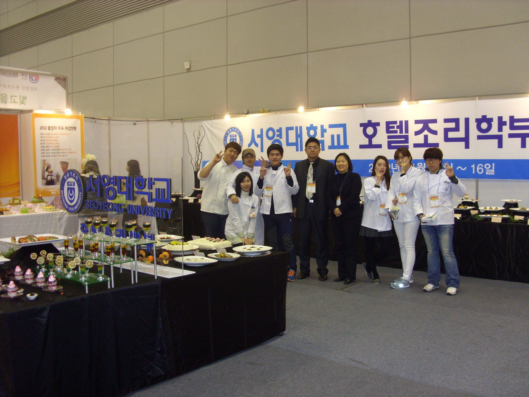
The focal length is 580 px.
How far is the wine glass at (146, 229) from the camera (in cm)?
400.0
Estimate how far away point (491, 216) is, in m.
7.350
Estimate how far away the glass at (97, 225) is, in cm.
424.0
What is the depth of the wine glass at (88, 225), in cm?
419.0
